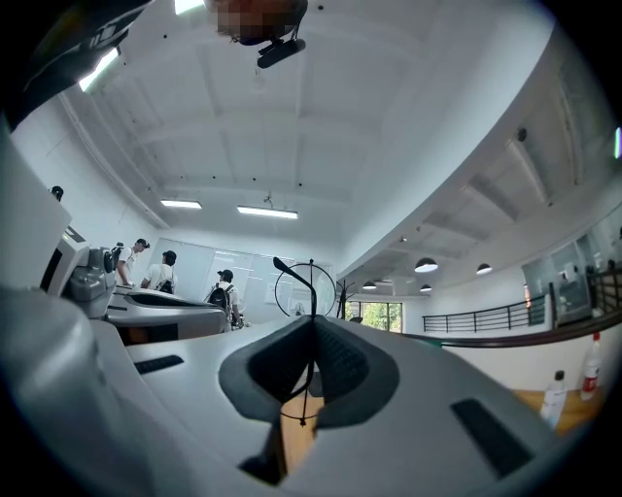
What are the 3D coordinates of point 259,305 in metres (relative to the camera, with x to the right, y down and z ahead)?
(-1.197, 1.345, 3.027)

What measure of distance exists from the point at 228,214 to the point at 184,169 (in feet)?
5.536

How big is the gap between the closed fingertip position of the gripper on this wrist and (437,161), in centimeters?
156.2

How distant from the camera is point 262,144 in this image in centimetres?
226.8

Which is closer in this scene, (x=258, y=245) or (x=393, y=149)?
(x=393, y=149)

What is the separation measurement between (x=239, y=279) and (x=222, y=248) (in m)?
0.958

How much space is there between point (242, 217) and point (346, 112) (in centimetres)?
347.5

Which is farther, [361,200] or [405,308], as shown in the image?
[405,308]

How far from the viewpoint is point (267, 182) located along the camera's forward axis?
3.057 meters

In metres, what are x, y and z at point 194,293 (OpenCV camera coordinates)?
(-2.874, 1.185, 2.911)

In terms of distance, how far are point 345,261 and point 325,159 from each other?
215.9 cm

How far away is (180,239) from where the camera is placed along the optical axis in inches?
131.52

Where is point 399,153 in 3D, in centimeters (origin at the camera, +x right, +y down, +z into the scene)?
(109.4, -114.8, 149.9)

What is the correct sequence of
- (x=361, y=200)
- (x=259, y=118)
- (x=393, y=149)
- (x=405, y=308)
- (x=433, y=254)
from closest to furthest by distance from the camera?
(x=393, y=149) < (x=259, y=118) < (x=361, y=200) < (x=433, y=254) < (x=405, y=308)

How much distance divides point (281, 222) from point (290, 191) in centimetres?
101.1

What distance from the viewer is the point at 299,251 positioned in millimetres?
3707

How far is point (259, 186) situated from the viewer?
3108 millimetres

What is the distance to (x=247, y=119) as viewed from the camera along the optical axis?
6.087 feet

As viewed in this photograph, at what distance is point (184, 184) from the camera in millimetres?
3013

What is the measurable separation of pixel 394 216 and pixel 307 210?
2456 mm

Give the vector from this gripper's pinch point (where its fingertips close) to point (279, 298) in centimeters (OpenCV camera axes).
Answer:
(-74.3, 115.5, 305.0)

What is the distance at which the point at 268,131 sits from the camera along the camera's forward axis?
2.057m

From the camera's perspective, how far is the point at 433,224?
3.193 m

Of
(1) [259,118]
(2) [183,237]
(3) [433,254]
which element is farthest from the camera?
(3) [433,254]

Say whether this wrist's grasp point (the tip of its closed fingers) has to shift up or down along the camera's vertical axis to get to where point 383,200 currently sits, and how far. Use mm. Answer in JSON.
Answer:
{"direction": "up", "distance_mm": 678}

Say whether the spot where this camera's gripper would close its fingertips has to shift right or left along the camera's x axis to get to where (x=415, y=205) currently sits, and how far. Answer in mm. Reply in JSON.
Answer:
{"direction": "right", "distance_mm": 1009}
